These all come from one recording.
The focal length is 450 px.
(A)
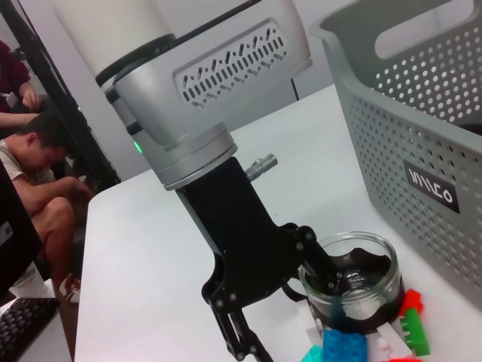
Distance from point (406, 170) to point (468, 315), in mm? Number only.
114
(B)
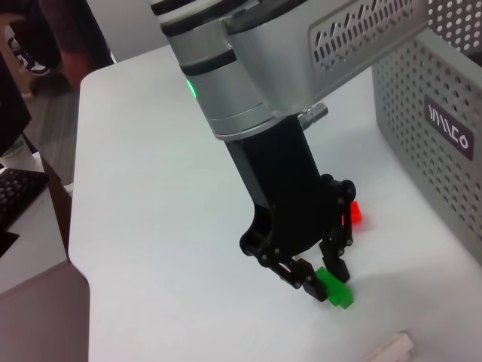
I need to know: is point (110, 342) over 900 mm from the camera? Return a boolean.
false
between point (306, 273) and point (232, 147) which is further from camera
point (306, 273)
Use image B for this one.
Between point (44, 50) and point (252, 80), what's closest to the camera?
point (252, 80)
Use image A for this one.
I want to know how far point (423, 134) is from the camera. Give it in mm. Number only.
280
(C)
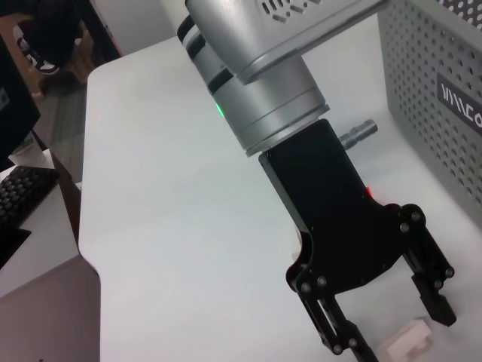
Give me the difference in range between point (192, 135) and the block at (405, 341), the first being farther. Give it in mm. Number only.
233
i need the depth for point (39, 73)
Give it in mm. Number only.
2534
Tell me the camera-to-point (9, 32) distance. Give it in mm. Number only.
2343
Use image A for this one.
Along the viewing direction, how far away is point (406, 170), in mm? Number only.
333
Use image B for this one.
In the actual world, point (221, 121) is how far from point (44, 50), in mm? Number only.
2508
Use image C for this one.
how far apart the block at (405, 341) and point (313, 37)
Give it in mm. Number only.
208
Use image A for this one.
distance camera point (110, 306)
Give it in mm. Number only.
504
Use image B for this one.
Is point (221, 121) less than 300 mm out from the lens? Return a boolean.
true
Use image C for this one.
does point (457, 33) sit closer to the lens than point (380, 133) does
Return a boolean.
true
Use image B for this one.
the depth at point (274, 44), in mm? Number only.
186
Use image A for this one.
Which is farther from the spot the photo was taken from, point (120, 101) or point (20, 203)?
point (20, 203)
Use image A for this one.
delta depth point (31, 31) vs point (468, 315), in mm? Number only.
704
